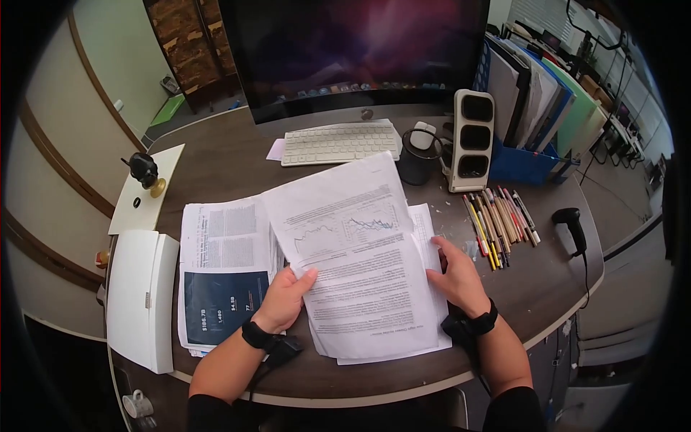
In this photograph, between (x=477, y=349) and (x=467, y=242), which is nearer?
(x=477, y=349)

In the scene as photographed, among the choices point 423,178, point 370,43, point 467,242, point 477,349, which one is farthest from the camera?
point 423,178

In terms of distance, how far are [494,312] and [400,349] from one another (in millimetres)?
166

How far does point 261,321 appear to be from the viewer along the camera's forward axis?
0.285 metres

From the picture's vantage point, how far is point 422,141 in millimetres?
521

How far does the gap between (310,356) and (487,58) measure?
2.329 feet

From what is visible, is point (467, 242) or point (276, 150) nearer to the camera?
point (467, 242)

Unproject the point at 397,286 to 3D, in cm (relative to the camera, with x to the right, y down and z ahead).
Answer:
(7.8, 10.8, 29.0)

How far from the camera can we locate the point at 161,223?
45.3 cm

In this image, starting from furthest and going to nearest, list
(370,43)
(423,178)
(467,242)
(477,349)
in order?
(423,178) → (467,242) → (370,43) → (477,349)

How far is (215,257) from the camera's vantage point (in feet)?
1.240

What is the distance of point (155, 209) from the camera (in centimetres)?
47.4

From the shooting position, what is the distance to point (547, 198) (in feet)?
1.478

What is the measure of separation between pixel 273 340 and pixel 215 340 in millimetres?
142

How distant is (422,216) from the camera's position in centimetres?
43.2

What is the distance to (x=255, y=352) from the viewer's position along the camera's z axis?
0.899ft

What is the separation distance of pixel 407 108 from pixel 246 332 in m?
0.660

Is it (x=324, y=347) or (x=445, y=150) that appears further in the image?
(x=445, y=150)

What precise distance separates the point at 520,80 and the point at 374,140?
1.220 feet

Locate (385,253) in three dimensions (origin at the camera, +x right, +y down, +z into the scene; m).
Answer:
(0.063, 0.063, 0.313)

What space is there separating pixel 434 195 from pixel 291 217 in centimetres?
32.0

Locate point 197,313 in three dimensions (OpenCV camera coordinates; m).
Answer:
(-0.274, 0.196, 0.320)

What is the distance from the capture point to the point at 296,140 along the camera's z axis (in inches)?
21.10
